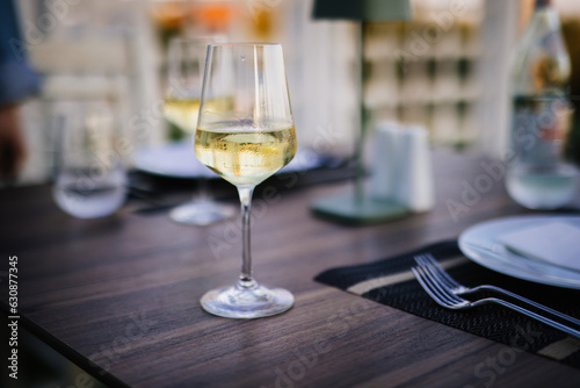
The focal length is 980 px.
Work out how far point (520,173) is from the camera's viewpoint.
About 111.5 cm from the camera.
In this picture, how far from the camera is the wine glass at pixel (246,152)?
It's roughly 82.9 cm from the lens.
Distance of the white plate at pixel (191,167) from the lens?
About 125.7 cm.
Could you tell me how far apart the wine glass at pixel (246,152) and the empty glass at pixel (87,159) really are?
Best guess: 33.8 cm.
How far is point (417,328) from where the picture was taken?
Somewhere near 81.5 cm.
Camera distance of the empty glass at pixel (87,159)?
Close to 110.8 cm.
